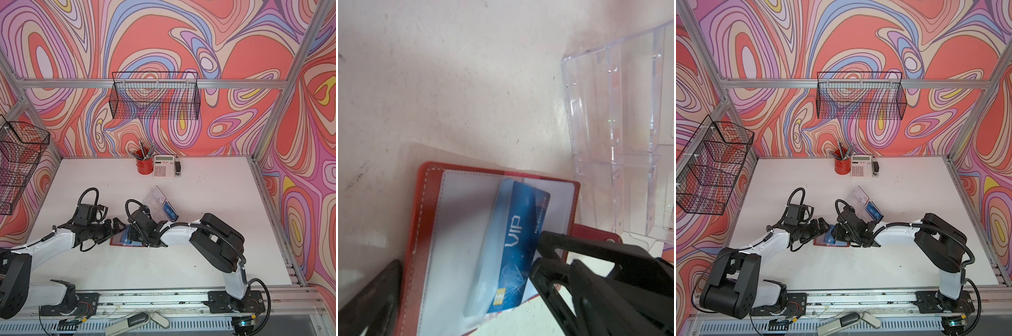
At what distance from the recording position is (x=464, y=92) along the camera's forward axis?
9.8 centimetres

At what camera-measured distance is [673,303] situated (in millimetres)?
104

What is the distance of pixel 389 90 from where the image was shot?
7.6 centimetres

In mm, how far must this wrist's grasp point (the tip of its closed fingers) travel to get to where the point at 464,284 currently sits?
27

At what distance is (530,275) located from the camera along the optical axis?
4.82 inches

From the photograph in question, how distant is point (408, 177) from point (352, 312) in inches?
1.99

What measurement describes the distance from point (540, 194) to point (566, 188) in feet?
0.111

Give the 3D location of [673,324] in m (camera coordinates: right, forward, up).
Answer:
(0.074, 0.093, -0.065)

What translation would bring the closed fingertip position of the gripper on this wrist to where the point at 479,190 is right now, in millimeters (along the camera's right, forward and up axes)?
(-5, 14, 37)

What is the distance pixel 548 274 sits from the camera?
0.119 m

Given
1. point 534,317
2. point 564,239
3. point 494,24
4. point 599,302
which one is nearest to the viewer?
point 599,302

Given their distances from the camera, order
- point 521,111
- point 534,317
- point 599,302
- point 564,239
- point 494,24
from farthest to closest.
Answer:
point 534,317
point 564,239
point 521,111
point 494,24
point 599,302

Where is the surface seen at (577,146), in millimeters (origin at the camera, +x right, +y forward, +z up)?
(67, 186, 19)

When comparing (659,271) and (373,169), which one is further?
(659,271)

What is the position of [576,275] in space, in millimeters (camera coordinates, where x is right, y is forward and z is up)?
(32, 92, -47)

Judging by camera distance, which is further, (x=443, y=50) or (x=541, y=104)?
(x=541, y=104)

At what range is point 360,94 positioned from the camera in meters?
0.070

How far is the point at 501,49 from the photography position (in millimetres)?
108

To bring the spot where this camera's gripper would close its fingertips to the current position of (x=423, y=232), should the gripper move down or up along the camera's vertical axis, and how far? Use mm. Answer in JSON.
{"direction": "up", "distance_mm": 20}

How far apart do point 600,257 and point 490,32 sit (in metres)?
0.158

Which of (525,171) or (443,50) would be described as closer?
(443,50)

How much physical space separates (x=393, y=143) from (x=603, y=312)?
10.6 cm

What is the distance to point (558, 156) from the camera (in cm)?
16.9

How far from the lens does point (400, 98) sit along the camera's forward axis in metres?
0.079

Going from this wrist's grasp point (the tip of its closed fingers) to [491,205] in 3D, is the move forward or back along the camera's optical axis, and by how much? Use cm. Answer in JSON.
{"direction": "forward", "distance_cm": 2.2}

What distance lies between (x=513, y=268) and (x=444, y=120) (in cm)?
10.8

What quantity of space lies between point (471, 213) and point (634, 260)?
120mm
